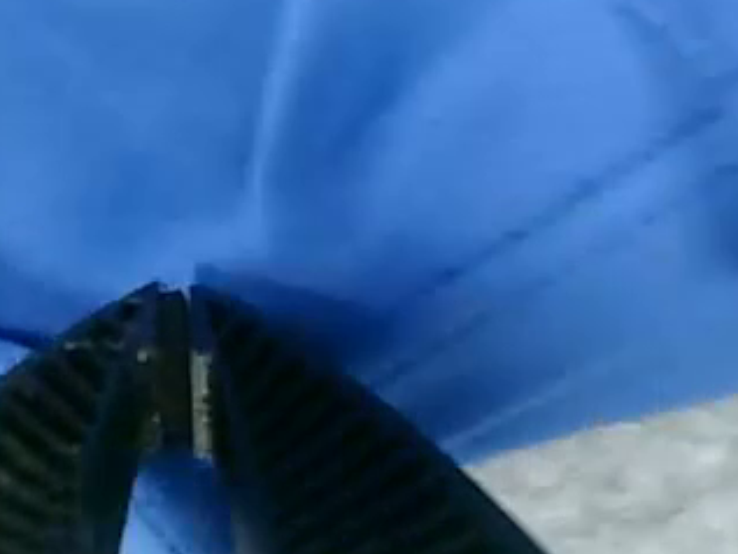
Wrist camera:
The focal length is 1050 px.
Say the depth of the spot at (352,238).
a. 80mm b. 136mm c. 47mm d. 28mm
b
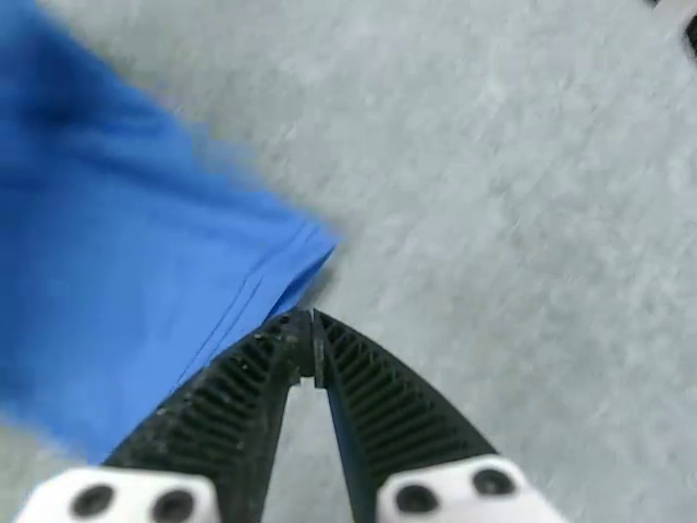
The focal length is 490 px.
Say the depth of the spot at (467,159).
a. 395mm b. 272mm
b
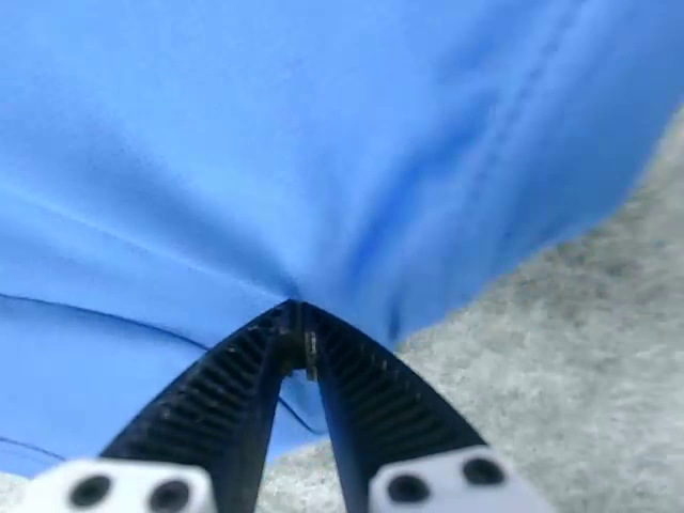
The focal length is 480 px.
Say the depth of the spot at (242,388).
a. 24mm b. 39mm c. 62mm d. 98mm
d
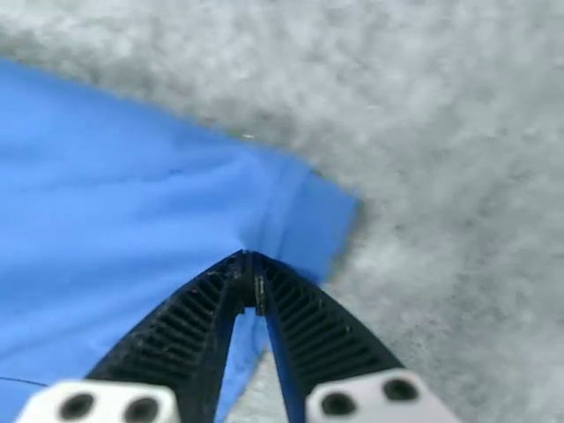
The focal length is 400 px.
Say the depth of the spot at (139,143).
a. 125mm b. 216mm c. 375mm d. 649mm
a
